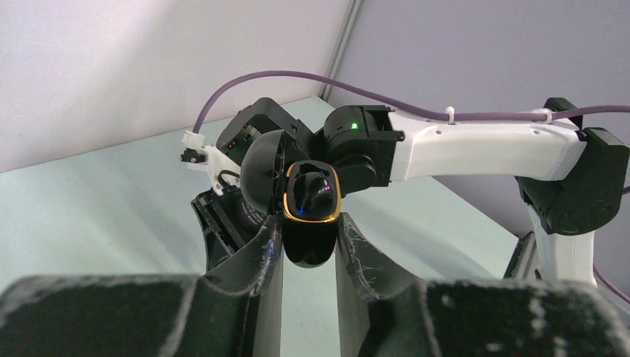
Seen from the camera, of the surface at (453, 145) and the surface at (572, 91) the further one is the surface at (572, 91).
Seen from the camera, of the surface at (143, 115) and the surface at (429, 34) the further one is the surface at (429, 34).
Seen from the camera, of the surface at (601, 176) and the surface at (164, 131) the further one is the surface at (164, 131).
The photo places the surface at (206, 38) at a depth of 0.64 m.
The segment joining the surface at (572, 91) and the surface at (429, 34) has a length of 0.35 m.
